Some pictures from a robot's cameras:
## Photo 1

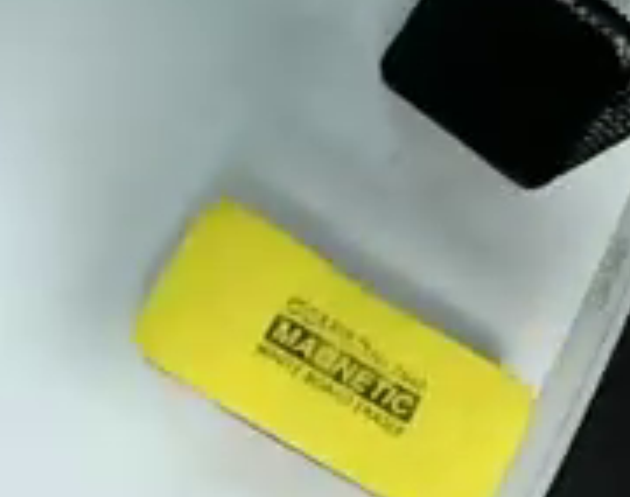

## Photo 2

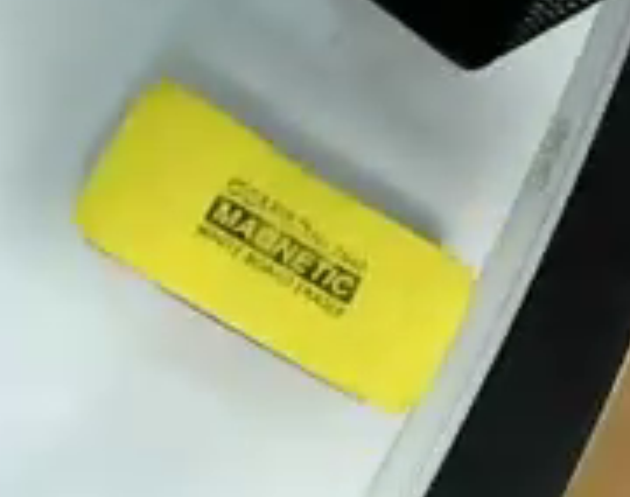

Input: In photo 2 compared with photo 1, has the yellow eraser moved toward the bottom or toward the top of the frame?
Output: Toward the top.
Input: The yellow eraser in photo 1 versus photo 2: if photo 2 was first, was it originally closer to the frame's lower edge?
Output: No.
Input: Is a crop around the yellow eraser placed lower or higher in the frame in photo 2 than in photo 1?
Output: Higher.
